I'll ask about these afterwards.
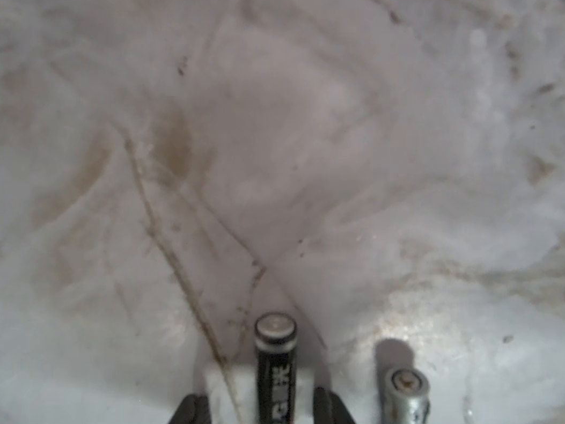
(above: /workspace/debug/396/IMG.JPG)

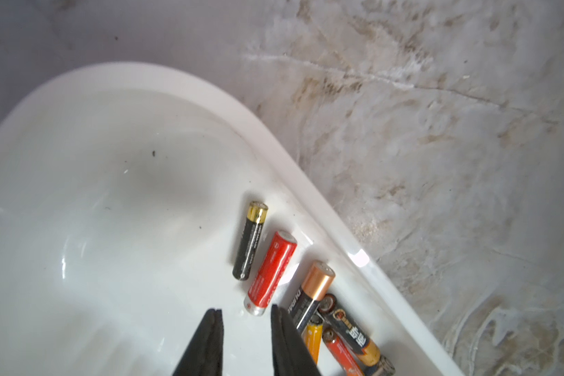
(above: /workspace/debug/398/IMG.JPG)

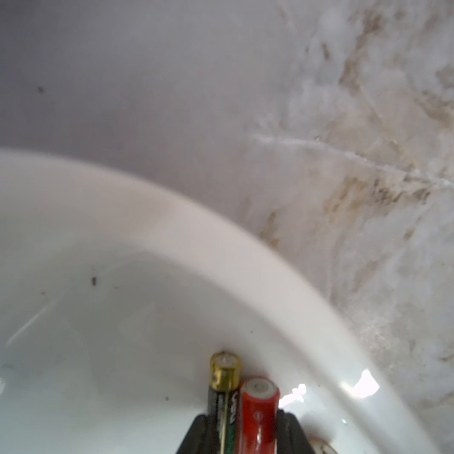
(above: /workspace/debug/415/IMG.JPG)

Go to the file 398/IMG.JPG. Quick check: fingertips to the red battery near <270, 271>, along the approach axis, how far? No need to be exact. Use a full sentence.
The along-axis distance from the fingertips to the red battery near <270, 271> works out to 4 centimeters.

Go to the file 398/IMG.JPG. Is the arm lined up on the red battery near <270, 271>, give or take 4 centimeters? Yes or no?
yes

